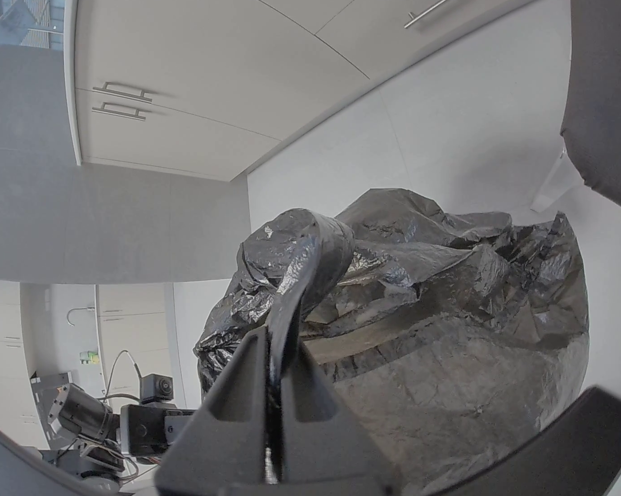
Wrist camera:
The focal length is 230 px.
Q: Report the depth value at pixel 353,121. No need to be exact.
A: 69 cm
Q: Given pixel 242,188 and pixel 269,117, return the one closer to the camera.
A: pixel 269,117
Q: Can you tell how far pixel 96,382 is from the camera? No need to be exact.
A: 147 cm
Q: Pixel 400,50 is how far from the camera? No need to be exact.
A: 40 cm
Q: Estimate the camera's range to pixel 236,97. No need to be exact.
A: 49 cm
